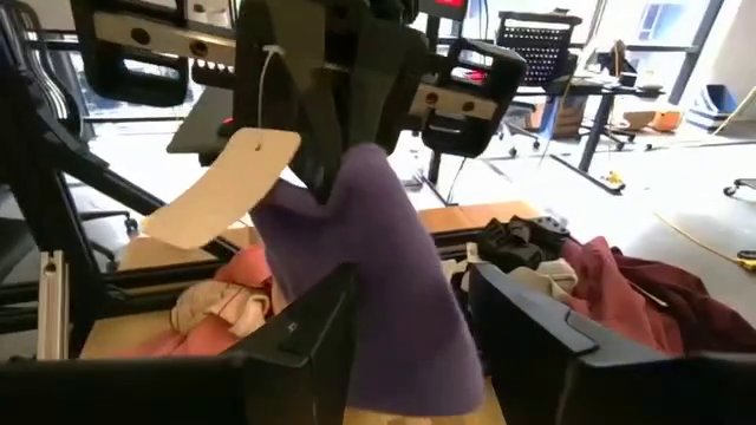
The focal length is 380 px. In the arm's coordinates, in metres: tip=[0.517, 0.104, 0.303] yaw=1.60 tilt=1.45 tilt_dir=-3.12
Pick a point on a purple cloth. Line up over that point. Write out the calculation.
Purple cloth: at (390, 260)
Spot straight below the gripper: (422, 276)
Gap right in the picture ~ -0.009 m
Gap up in the picture ~ 0.002 m
Picture right, in the arm's axes = (cos(yaw), sin(yaw)) = (cos(1.60), sin(1.60)) = (-0.029, 1.000)
Picture up, in the arm's axes = (-sin(yaw), cos(yaw)) = (-1.000, -0.029)
Move = gap right * picture right + gap up * picture up = -0.009 * (-0.029, 1.000) + 0.002 * (-1.000, -0.029) = (-0.002, -0.009) m
New position = tip + move = (0.517, 0.104) + (-0.002, -0.009) = (0.515, 0.095) m
Distance to move = sqrt((-0.002)**2 + (-0.009)**2) = 0.009 m
Lined up before the move (within 0.02 m)? 0.009 < 0.02, so yes
